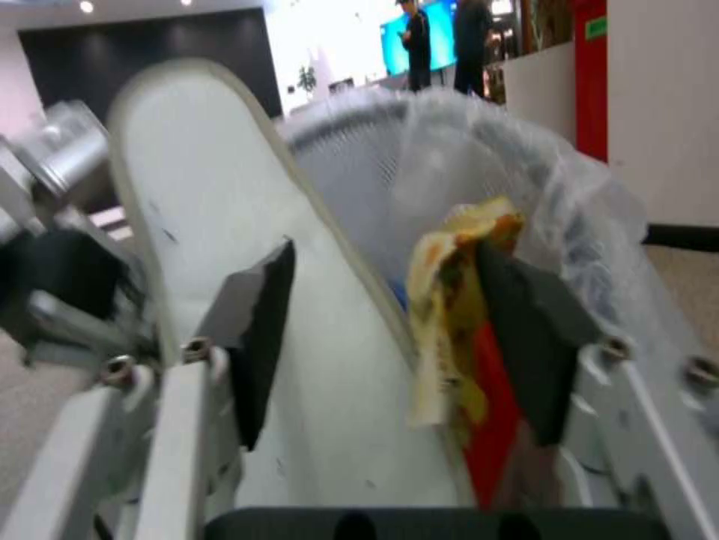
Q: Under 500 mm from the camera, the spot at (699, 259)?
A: nope
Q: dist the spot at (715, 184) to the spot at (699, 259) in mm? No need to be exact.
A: It's about 149 mm.
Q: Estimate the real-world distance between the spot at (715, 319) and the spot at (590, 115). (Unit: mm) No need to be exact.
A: Approximately 678 mm.
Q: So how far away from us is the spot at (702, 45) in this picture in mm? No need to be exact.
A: Close to 858 mm.
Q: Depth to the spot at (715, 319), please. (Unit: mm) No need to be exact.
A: 718 mm, roughly.
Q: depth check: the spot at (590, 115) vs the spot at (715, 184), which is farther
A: I'd go with the spot at (590, 115).
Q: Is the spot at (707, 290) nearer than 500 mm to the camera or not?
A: nope
